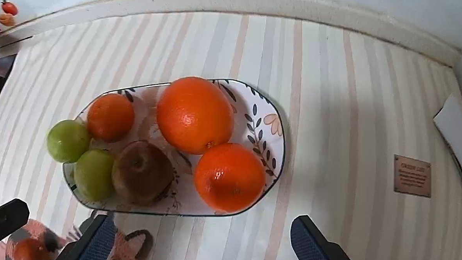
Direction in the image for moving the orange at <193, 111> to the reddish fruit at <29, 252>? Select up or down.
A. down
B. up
A. down
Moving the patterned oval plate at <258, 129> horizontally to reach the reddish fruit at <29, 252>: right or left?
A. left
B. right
A. left
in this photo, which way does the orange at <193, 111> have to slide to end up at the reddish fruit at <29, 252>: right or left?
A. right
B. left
B. left
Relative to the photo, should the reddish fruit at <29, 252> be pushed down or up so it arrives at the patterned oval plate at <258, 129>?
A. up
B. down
A. up
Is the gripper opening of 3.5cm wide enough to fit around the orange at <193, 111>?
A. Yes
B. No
B. No
